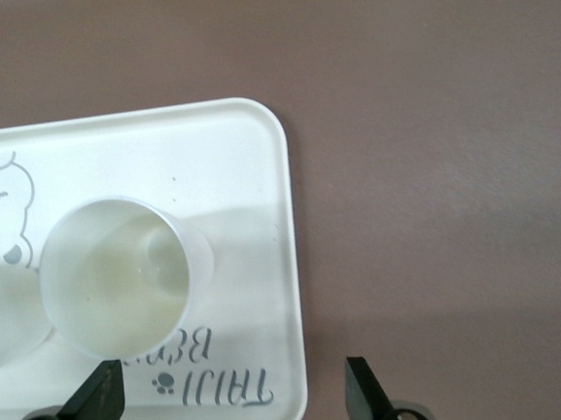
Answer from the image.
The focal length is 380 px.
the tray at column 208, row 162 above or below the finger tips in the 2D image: above
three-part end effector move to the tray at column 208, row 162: left by 2.2 centimeters, up by 9.2 centimeters and forward by 9.7 centimeters
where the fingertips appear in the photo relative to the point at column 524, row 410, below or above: above
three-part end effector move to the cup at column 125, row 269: left by 7.7 centimeters, up by 2.2 centimeters and forward by 8.9 centimeters
